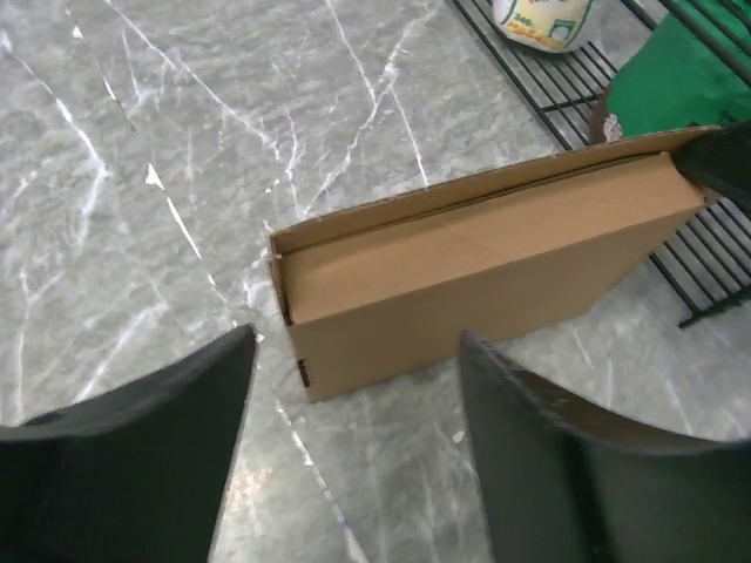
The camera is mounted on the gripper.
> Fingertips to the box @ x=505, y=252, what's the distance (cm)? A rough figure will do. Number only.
8
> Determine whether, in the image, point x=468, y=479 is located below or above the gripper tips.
below
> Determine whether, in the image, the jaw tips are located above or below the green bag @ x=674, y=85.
below
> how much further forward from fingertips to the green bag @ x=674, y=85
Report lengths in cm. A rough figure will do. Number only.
20
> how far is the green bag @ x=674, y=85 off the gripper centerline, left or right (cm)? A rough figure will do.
right: 19
